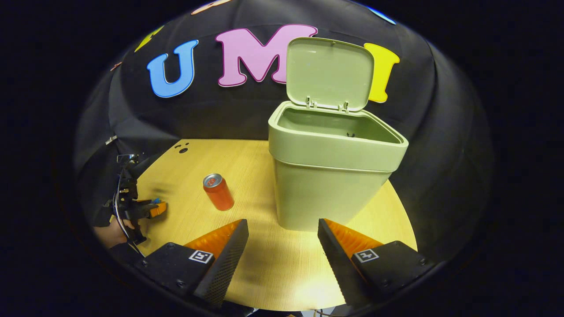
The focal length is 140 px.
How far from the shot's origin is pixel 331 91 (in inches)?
10.34

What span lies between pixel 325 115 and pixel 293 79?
0.12 meters

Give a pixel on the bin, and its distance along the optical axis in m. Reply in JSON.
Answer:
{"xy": [335, 175], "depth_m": 0.169}

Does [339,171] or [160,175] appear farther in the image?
[160,175]

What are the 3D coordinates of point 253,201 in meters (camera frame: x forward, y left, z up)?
(0.399, 0.083, -0.129)

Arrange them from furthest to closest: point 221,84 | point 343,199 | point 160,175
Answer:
1. point 160,175
2. point 221,84
3. point 343,199

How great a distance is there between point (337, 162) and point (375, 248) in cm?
11.3

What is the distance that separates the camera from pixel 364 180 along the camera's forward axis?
16.8 centimetres

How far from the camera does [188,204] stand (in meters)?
0.37

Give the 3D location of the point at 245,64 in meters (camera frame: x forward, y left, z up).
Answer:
(0.363, 0.125, 0.385)

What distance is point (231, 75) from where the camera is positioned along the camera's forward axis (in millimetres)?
395

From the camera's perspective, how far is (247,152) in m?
0.61

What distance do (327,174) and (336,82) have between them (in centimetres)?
23.5

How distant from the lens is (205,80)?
40.4 cm

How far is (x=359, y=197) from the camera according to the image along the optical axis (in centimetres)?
19.6

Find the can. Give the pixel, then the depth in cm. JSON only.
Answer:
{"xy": [217, 191], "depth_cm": 31.3}

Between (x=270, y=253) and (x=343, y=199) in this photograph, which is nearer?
(x=343, y=199)

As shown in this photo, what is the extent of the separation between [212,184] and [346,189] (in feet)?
0.95

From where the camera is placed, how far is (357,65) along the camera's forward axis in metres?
0.20
